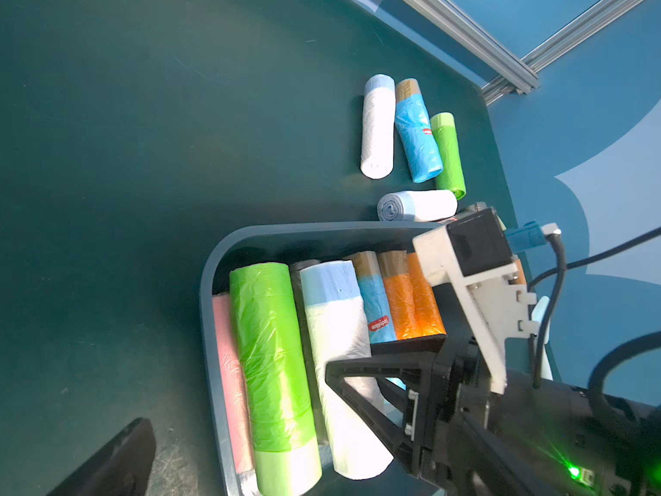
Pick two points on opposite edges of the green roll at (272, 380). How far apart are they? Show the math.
True size ≈ 4.2 cm
Edge pixels: (246, 384), (306, 375)
Apparent size = √((306 − 246)² + (384 − 375)²) = 61 px
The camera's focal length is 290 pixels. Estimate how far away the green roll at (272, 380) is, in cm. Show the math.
Distance from the camera = focal length × true size ÷ apparent size = 290 × 4.2 ÷ 61 = 20.0 cm
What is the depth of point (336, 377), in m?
0.21
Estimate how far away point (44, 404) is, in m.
0.20
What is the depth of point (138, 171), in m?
0.26
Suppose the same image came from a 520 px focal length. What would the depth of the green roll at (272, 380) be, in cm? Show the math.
Distance from the camera = focal length × true size ÷ apparent size = 520 × 4.2 ÷ 61 = 35.8 cm
